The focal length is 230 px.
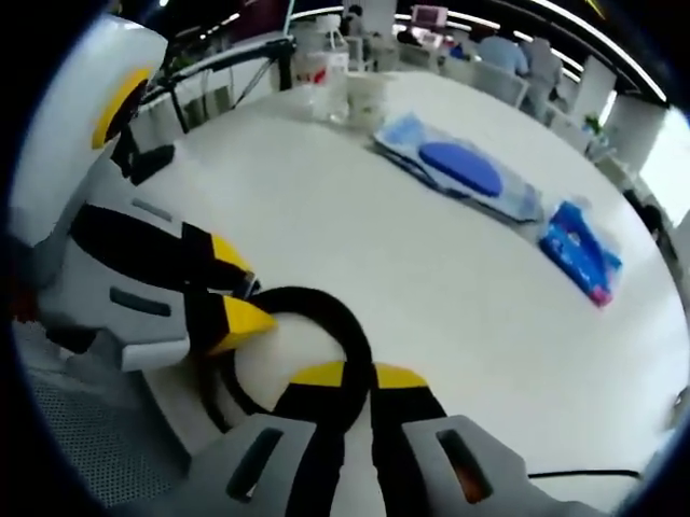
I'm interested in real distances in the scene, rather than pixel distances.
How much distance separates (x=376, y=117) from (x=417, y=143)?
0.219ft

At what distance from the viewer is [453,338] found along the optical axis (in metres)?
0.14

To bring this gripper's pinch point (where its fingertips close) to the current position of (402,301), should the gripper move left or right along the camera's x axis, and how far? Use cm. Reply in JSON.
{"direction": "right", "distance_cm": 2.1}

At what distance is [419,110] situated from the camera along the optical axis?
1.187 feet

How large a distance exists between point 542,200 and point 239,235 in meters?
0.38

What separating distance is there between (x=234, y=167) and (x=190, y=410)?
0.26m

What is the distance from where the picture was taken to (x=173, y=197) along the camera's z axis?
0.20 metres

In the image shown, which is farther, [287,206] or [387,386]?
[287,206]

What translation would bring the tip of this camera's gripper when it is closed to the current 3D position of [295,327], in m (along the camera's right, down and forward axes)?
(-0.049, -0.014, 0.010)

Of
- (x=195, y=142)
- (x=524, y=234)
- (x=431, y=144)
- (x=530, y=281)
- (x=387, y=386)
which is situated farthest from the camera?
(x=195, y=142)

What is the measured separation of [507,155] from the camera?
295 millimetres

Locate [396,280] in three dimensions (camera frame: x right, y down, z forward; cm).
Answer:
(2.9, 1.2, 15.9)

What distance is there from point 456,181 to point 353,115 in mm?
165

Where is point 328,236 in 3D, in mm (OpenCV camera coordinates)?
(-21, -21, 178)

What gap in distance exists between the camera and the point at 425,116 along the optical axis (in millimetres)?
341

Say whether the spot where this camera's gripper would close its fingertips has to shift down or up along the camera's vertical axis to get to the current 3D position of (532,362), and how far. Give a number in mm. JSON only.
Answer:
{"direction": "down", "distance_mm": 21}

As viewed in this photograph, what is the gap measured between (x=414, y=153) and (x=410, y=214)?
0.328 ft

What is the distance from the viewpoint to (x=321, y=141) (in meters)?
0.26

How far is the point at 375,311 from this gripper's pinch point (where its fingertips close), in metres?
0.03

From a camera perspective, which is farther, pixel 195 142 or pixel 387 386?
pixel 195 142

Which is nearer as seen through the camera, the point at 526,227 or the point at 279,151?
the point at 526,227

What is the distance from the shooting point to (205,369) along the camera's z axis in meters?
0.12

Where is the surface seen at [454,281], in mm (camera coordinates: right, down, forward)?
(74, 14, 160)

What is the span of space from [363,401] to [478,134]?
0.44 meters

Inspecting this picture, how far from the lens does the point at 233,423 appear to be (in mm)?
99

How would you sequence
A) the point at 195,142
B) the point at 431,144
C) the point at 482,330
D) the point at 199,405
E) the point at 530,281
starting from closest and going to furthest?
the point at 199,405 < the point at 482,330 < the point at 530,281 < the point at 431,144 < the point at 195,142

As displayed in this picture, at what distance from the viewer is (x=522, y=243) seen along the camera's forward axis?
186mm
